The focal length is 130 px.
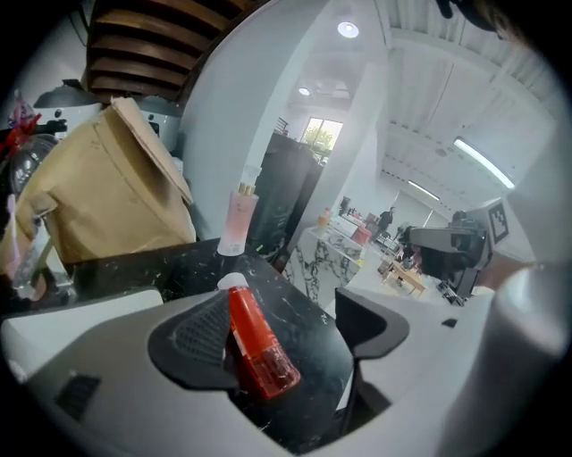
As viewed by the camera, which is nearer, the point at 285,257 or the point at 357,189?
the point at 285,257

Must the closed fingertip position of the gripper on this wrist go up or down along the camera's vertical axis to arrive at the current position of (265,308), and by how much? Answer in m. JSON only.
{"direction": "down", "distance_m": 0.130}

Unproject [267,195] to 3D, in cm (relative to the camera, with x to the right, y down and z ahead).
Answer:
(-11.5, -21.6, 92.1)

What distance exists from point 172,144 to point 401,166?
576.9cm

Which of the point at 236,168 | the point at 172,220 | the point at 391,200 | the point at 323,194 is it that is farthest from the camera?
the point at 391,200

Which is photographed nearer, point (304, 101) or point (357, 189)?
point (304, 101)

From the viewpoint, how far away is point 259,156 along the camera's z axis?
0.61 meters

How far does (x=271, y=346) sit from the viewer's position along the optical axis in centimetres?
15.4

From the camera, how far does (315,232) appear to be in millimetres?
991

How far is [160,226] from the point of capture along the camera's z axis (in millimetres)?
258

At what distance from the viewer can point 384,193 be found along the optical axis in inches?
198.61

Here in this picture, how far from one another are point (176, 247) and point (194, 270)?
0.10m

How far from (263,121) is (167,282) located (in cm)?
67.8

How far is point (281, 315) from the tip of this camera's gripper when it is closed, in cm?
21.5

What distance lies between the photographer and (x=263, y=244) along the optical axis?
3.603ft

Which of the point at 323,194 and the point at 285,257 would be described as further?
the point at 285,257

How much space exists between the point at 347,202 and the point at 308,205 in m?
4.99

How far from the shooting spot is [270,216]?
1.02m

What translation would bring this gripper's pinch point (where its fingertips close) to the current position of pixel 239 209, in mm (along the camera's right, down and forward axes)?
(-118, -94, 207)

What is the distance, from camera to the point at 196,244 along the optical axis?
35.5cm

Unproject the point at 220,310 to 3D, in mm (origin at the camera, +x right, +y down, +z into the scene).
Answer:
(-38, 50, 68)

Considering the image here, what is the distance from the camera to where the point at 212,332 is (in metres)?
0.06

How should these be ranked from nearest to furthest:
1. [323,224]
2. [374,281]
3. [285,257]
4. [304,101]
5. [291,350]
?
[291,350] → [323,224] → [285,257] → [374,281] → [304,101]

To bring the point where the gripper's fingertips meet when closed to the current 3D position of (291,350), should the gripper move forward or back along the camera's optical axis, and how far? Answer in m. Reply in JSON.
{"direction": "forward", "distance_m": 0.092}

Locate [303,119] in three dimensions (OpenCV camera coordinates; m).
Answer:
(0.611, -3.396, 3.589)

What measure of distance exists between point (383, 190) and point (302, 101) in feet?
15.80

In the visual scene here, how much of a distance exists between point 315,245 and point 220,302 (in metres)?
0.90
